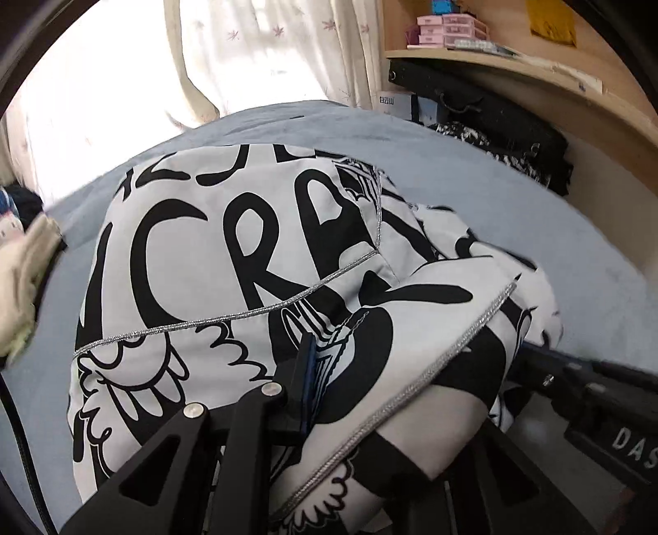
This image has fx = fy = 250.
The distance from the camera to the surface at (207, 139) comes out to 23.2 inches.
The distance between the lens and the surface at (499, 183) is 12.5 inches.
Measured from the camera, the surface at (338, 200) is 6.0 inches away.
